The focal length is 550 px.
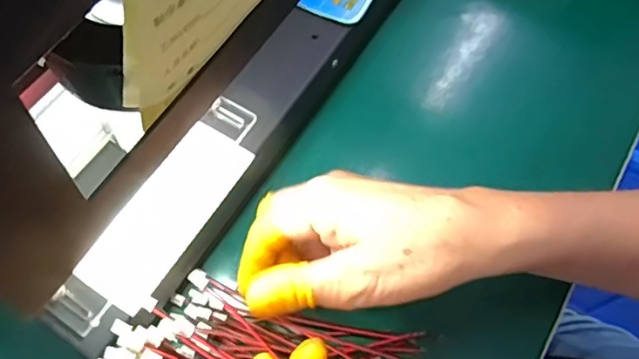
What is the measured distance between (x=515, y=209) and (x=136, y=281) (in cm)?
19.3

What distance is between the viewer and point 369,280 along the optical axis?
0.834 ft

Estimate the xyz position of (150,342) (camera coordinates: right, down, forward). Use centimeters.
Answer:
(-7.9, 7.6, 24.9)

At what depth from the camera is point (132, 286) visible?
285 mm

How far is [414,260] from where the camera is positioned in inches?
10.02

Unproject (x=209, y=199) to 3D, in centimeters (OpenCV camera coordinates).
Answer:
(-6.5, 1.2, 31.5)

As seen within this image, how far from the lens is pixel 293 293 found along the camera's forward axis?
25.5cm

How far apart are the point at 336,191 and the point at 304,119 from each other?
12.5cm

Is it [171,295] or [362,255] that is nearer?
[362,255]

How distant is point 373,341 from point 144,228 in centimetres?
14.8

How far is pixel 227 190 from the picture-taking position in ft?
1.04

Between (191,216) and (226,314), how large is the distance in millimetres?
63

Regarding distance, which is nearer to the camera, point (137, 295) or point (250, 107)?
point (137, 295)

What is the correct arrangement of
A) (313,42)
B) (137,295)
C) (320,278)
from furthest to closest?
(313,42), (137,295), (320,278)

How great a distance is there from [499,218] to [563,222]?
3.5 cm

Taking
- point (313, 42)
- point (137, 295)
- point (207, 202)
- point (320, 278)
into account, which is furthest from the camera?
point (313, 42)

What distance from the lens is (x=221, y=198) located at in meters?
0.32

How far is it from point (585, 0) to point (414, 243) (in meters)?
0.36

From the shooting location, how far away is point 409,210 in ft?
0.86

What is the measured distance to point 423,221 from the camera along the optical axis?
259 mm

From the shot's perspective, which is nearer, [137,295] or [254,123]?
[137,295]

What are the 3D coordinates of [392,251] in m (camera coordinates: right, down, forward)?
(0.031, 0.032, 0.255)

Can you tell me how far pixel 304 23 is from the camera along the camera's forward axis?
0.37 meters
